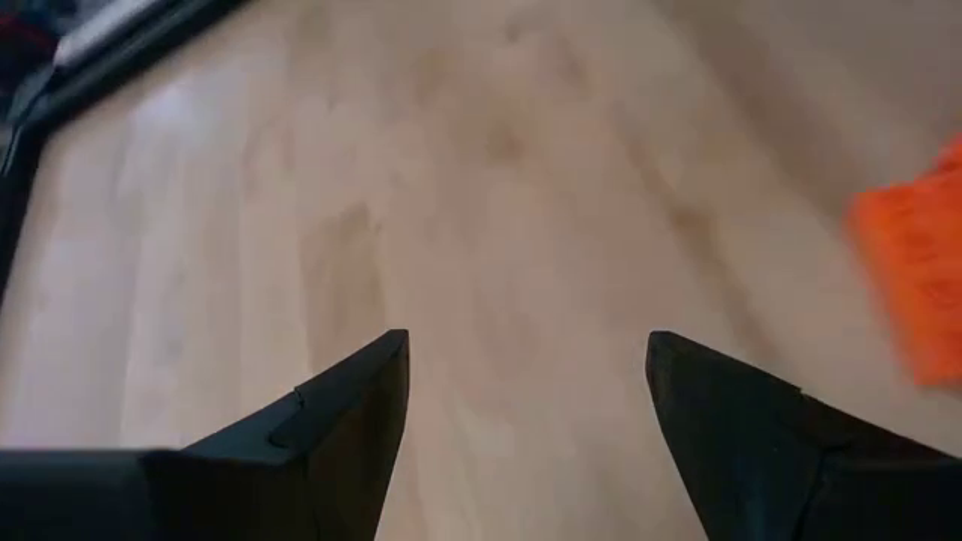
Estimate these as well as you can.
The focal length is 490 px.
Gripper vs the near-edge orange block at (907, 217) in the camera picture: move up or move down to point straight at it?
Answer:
up
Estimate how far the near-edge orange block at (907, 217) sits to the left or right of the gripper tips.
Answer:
right: 4.9 inches
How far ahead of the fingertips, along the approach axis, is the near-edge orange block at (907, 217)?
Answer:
about 2.1 inches
